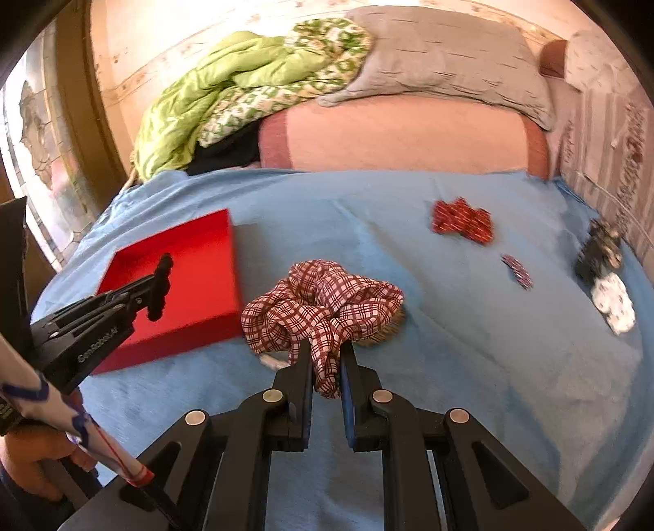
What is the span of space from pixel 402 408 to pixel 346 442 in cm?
10.8

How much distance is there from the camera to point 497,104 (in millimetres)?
404

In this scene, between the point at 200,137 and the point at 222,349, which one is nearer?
the point at 222,349

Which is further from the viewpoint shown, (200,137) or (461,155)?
(200,137)

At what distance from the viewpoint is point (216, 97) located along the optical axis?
1.837ft

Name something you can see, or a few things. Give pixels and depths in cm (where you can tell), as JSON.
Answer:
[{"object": "blue bedsheet", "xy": [450, 368], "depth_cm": 18.2}, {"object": "red patterned scrunchie", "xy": [462, 221], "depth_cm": 28.5}, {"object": "red-and-white checked scrunchie", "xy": [323, 311], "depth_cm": 12.1}, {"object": "dark scrunchie", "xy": [601, 249]}, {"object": "green quilt", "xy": [229, 94], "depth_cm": 55.2}]

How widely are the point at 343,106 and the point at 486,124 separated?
0.36 m

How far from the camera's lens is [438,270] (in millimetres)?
269

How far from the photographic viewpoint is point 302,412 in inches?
2.88

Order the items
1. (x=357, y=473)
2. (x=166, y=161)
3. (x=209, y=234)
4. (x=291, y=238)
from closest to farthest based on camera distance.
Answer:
(x=357, y=473), (x=291, y=238), (x=209, y=234), (x=166, y=161)

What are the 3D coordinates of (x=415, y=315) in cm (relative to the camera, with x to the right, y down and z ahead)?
(8.8, 3.2, 22.5)

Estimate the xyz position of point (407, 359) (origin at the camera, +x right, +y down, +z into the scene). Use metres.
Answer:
(0.072, 0.066, 0.197)

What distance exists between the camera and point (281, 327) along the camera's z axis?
4.90 inches

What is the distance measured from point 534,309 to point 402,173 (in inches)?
15.76

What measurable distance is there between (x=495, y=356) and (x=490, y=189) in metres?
0.40

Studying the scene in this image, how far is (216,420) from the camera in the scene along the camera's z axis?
0.07 meters

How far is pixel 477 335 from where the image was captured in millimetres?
200

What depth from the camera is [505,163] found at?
45.7cm
